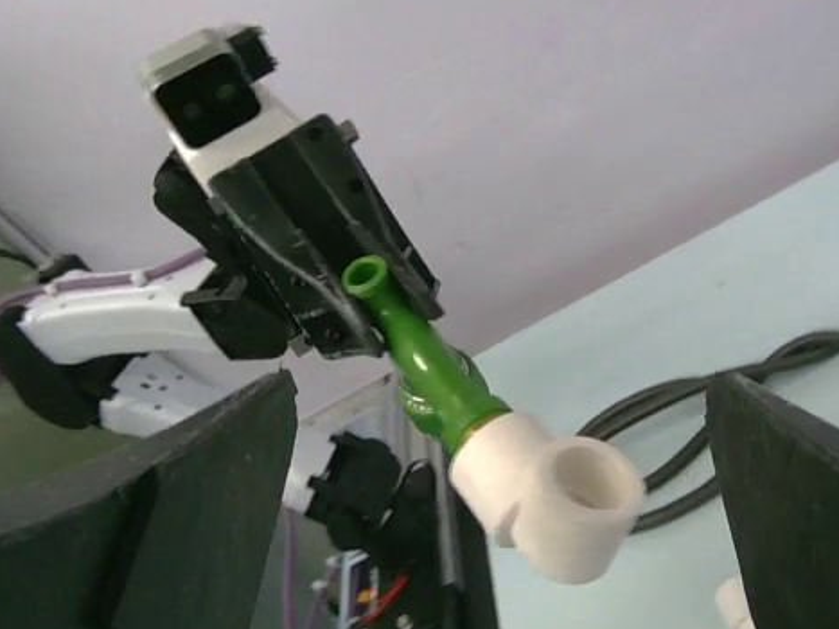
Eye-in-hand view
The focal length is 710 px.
In reach or out of reach: with a 0.03 meters straight-line reach from the fingertips, is the white elbow fitting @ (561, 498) within reach? Answer in JSON.
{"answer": false}

Is the green faucet located right of the jaws in this frame? Answer in JSON.
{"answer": false}

quick one: in the image, would the white elbow fitting go down or up to get to the green faucet? Answer in JSON.
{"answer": "up"}

gripper goes 0.03 meters forward, fingertips past the green faucet? Answer in JSON.
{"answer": false}

